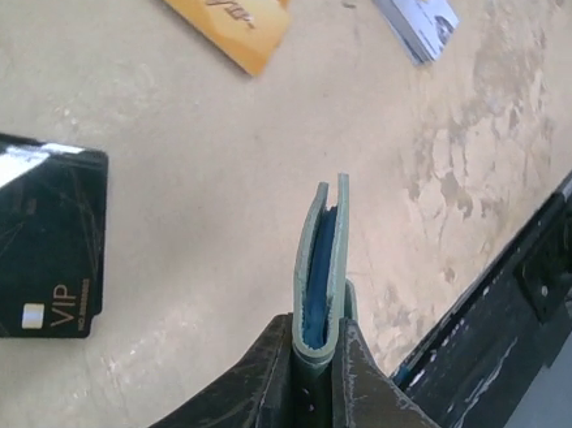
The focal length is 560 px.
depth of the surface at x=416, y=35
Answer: The surface at x=416, y=35 sits about 44.3 cm away.
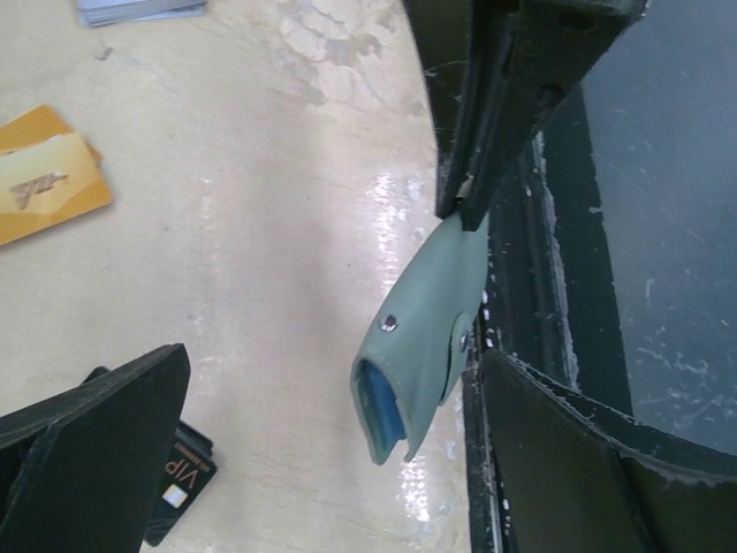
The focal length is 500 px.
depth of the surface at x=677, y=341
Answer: The surface at x=677, y=341 sits about 39.0 cm away.
